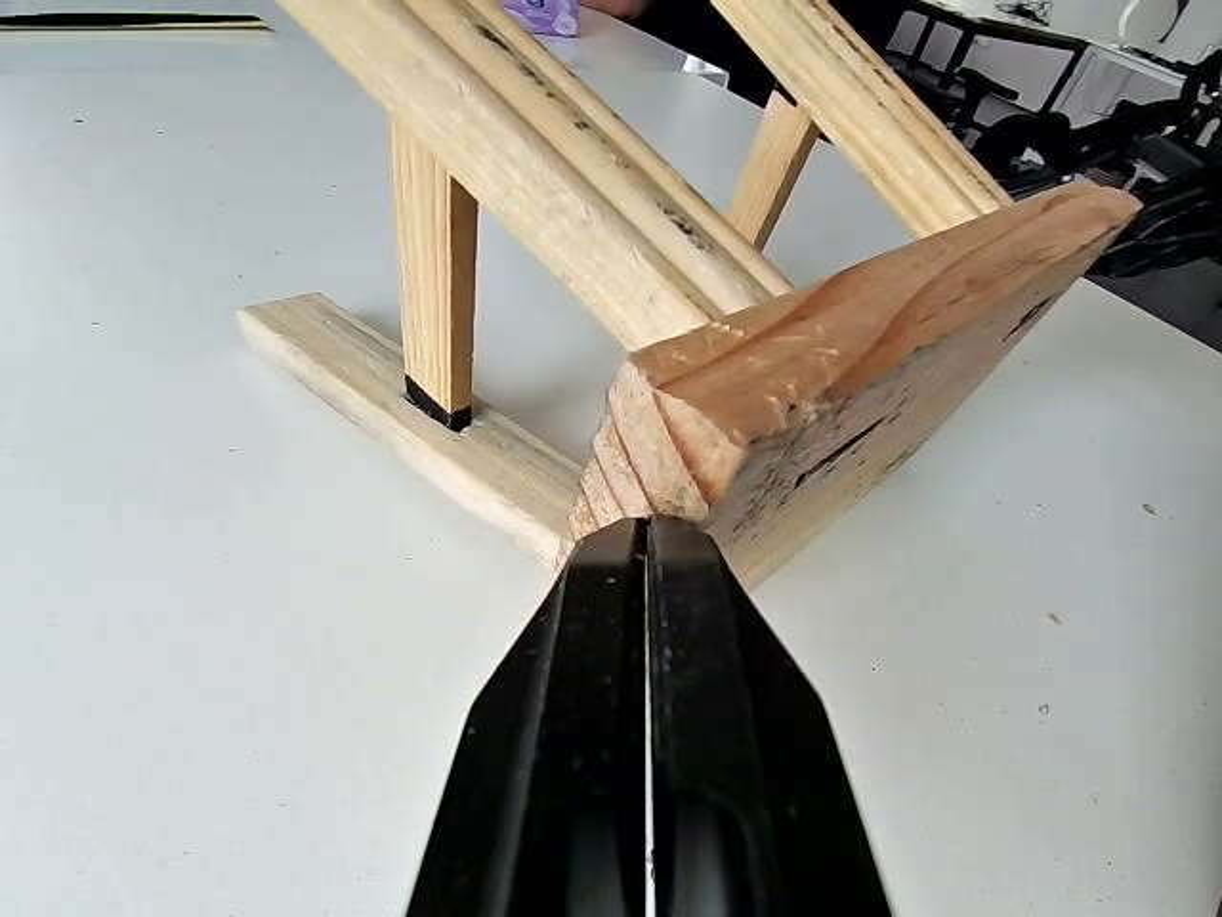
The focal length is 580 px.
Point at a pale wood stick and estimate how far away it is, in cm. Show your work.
Pixel: (787, 134)
Edges: (748, 160), (794, 182)
Size in pixels = sqrt((794 - 748)^2 + (182 - 160)^2) = 51 px
Actual size: about 2.1 cm
Depth = focal length * actual size / size in pixels = 580 * 2.1 / 51 = 23.9 cm
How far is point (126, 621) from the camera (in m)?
0.16
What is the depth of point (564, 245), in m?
0.12
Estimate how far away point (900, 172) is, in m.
0.20
